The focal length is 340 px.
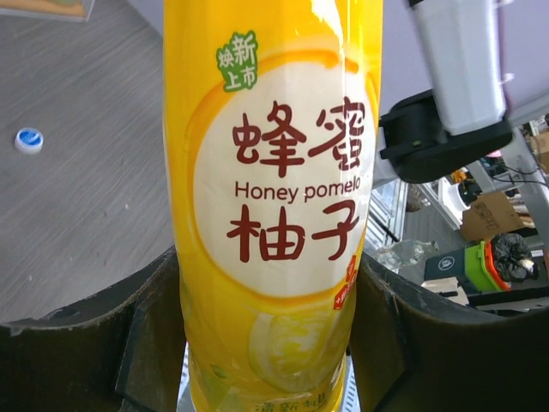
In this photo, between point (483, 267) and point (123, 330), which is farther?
point (483, 267)

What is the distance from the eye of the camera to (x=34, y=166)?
456mm

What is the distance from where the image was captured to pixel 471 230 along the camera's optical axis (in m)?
3.624

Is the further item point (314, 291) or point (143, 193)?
point (143, 193)

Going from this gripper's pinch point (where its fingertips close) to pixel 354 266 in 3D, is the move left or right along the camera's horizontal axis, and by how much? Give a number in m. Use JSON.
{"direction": "right", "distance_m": 0.026}

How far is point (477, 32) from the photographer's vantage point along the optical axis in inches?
10.18

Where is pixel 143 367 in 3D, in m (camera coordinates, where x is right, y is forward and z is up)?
(-0.034, 0.086, -0.041)

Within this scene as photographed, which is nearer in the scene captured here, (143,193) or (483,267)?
(143,193)

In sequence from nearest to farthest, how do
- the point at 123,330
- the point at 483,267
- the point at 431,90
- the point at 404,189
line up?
1. the point at 123,330
2. the point at 431,90
3. the point at 404,189
4. the point at 483,267

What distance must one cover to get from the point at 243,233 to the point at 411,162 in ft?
1.136

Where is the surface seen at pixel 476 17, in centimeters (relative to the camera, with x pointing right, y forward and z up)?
(14.9, 24.7, 14.1)

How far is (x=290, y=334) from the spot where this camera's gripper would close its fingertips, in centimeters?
6.1

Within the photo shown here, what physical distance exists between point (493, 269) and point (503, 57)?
2299mm

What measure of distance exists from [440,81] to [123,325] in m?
0.327

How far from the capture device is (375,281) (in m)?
0.098

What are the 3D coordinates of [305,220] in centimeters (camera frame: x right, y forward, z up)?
(0.7, 8.3, -0.3)

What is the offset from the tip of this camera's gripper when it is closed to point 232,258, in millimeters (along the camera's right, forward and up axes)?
(-7, -64, 5)

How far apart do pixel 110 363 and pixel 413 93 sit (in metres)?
0.735

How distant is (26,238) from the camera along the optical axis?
423 millimetres

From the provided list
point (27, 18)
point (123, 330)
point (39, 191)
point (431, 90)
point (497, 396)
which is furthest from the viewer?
point (27, 18)

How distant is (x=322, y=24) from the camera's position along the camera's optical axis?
0.072 m

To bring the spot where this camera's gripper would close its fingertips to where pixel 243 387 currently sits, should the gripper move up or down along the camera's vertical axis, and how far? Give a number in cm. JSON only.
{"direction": "down", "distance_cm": 3.5}

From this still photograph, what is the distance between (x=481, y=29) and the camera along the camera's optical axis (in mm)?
256

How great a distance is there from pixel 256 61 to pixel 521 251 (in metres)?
3.028

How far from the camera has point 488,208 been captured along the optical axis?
345.5cm

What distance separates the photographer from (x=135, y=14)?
66.5 centimetres

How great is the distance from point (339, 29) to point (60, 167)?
516 mm
